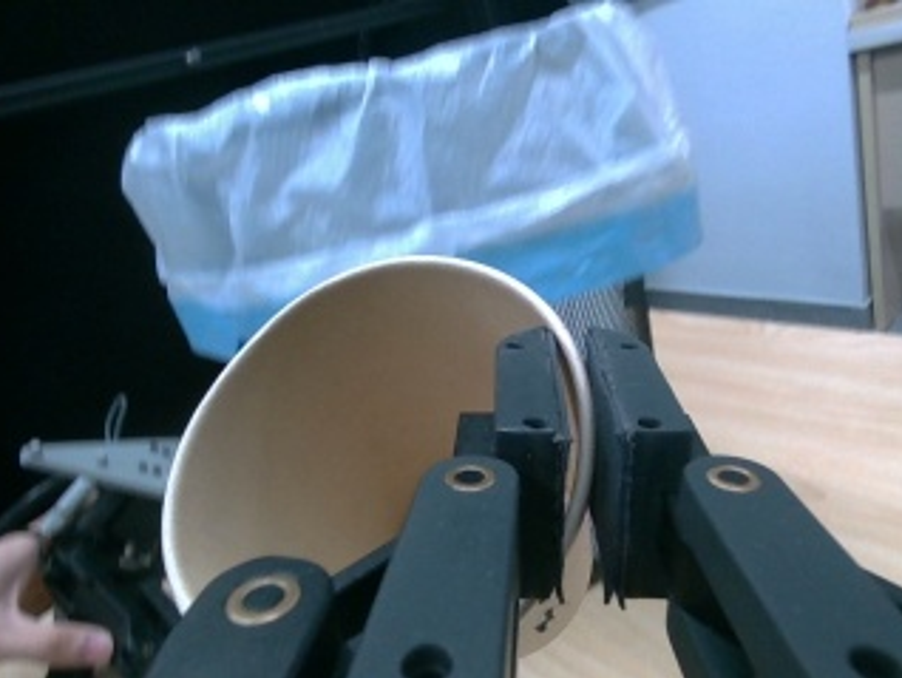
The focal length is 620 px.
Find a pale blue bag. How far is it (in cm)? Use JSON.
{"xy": [412, 171], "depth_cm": 19.8}
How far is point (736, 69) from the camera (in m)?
1.443
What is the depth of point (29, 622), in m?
0.311
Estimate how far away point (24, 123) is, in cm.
101.6
